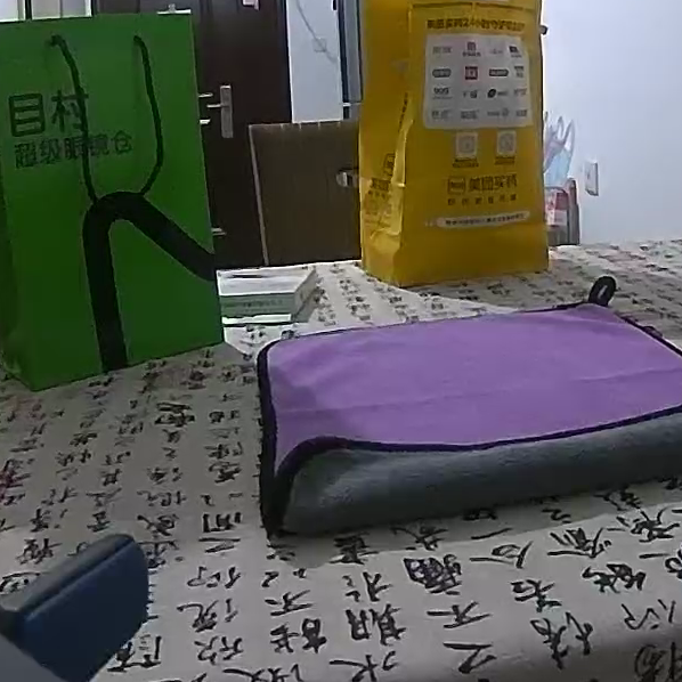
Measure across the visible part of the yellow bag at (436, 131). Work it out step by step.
Physical size ≈ 19.5 cm
Edge pixels: (359, 133), (539, 129)
Size in the image = √((539 - 359)² + (133 - 129)²) = 180 px
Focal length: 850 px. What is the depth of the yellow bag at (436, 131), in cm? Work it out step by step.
Distance = focal length × physical size / size in the image = 850 × 19.5 / 180 = 92.1 cm
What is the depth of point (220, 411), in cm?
53.7
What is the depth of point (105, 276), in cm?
61.7
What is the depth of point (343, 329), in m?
0.73
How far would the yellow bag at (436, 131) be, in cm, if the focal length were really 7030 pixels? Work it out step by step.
Distance = focal length × physical size / size in the image = 7030 × 19.5 / 180 = 761.6 cm
